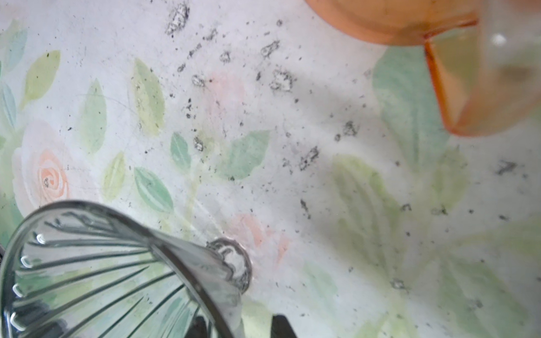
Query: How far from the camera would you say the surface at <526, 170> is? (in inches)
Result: Somewhere near 4.3 inches.
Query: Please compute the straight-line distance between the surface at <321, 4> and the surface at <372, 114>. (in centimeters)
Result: 5.0 centimeters or so.
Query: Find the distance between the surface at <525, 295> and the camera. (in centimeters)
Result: Looks like 11.4 centimeters.
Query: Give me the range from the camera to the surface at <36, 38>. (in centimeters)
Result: Close to 19.2 centimeters.
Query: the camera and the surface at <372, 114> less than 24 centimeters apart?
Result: Yes.
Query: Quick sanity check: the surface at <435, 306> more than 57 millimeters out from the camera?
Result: Yes.
